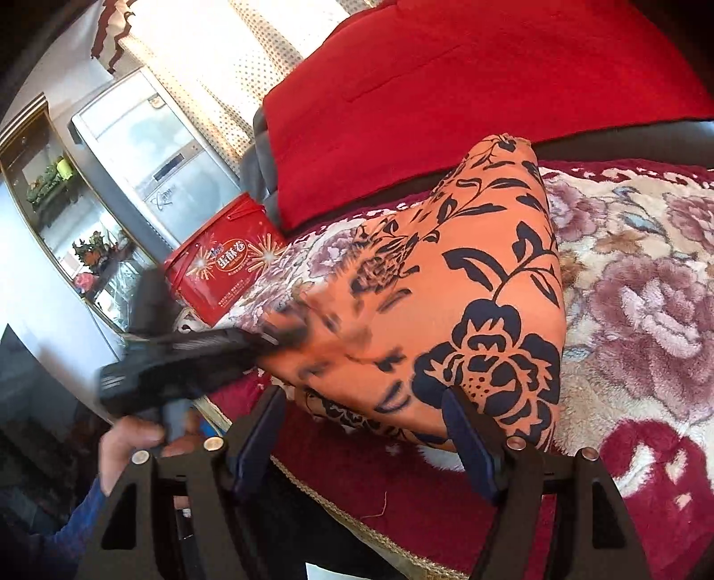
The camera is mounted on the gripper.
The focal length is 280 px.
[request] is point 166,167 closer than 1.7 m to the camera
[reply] Yes.
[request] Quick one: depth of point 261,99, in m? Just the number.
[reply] 0.747
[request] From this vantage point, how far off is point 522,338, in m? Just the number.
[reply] 0.102
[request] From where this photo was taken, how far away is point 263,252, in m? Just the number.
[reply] 0.650
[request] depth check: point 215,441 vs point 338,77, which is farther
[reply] point 338,77
